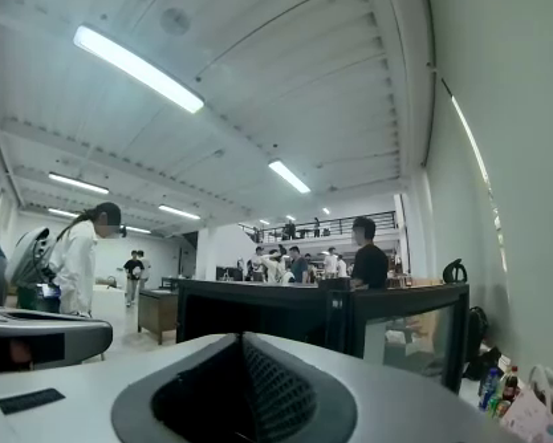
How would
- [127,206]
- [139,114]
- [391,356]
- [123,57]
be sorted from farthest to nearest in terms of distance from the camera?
[127,206], [139,114], [123,57], [391,356]

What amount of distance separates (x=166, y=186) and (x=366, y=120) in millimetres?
3753

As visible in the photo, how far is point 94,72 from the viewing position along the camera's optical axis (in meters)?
1.254

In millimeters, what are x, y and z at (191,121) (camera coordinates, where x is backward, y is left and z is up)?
(-2303, 1074, 1342)

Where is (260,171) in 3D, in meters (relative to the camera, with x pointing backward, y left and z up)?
(-3.742, 0.289, 0.954)

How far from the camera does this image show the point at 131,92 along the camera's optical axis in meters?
1.655

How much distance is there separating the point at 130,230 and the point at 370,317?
624.4 centimetres

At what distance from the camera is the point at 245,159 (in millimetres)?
3324

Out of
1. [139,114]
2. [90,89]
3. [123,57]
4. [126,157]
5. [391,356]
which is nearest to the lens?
[391,356]

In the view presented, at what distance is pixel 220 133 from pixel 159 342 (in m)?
3.326

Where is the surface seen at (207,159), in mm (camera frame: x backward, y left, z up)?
(-3231, 1172, 1090)

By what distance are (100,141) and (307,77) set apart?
310.4 centimetres

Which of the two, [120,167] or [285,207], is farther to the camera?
[285,207]

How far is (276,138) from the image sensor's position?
9.314ft

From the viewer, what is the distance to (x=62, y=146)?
1.952 metres

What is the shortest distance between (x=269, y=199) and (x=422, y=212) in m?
3.301

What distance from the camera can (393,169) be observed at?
3695 millimetres

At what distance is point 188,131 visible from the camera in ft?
8.203

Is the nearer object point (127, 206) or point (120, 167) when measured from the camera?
point (120, 167)

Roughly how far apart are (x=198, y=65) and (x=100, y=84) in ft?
3.842

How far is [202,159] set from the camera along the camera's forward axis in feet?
10.480

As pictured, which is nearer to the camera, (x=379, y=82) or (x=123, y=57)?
(x=123, y=57)

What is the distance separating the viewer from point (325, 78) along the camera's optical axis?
1.880 m
